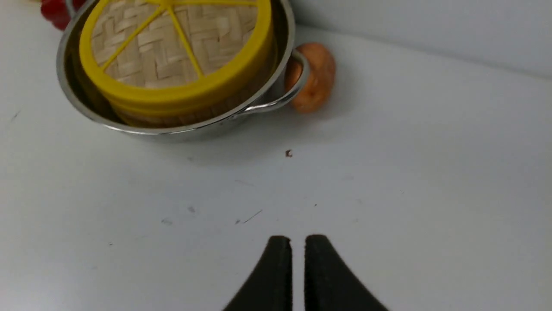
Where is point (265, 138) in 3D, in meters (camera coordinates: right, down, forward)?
(-0.024, -0.030, 0.485)

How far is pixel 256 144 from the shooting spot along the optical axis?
481 mm

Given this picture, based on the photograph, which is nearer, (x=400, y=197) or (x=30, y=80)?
(x=400, y=197)

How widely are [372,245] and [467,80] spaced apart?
10.32 inches

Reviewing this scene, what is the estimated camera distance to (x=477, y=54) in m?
0.515

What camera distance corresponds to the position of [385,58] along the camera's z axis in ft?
1.766

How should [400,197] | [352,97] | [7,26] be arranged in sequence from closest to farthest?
1. [400,197]
2. [352,97]
3. [7,26]

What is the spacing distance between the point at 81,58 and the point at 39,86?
14.1 centimetres

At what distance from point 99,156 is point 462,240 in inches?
16.86

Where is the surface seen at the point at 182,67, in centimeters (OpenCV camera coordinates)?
(-10.8, -10.1, 41.7)

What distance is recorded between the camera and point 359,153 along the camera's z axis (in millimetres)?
468

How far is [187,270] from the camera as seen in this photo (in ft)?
1.335

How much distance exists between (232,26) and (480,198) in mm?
333

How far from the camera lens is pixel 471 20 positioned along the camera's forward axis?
47.4 cm

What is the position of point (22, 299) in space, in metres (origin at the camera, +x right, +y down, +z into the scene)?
(-0.267, 0.139, 0.398)

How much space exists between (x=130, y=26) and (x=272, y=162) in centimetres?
22.4

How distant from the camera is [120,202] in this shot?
0.450m

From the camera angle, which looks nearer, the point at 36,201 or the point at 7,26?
the point at 36,201

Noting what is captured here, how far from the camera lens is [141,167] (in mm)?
471

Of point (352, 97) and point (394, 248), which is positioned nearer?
point (394, 248)

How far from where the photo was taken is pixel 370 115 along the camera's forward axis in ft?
1.622

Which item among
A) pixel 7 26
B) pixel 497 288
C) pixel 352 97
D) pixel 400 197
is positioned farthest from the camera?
pixel 7 26

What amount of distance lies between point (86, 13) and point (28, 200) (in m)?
0.243
